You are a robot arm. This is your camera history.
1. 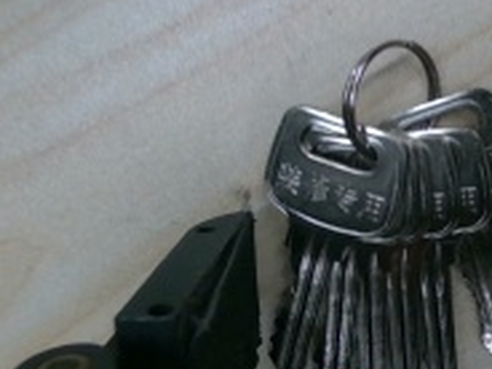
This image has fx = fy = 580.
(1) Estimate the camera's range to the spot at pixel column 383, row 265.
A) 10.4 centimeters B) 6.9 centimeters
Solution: A)
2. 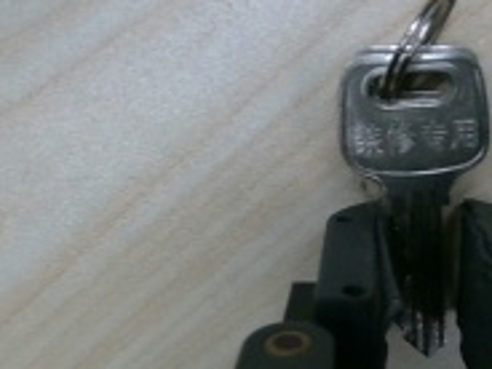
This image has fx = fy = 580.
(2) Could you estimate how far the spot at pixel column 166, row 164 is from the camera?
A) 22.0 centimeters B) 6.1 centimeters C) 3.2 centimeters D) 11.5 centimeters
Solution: D)
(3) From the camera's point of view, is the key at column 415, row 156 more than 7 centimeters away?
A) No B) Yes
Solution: B)
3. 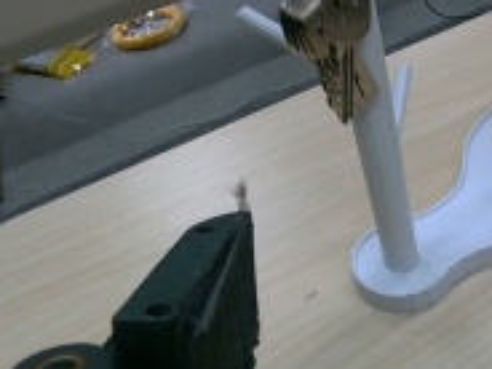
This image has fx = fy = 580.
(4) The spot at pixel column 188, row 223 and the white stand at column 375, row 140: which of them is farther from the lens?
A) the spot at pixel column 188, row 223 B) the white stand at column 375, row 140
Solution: A)
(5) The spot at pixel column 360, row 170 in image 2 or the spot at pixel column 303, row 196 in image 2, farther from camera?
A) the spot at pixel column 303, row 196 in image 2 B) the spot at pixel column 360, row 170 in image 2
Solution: A)
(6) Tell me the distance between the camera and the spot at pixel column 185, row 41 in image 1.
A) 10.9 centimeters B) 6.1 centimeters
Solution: A)
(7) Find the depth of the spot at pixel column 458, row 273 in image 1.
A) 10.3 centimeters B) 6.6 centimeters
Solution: A)
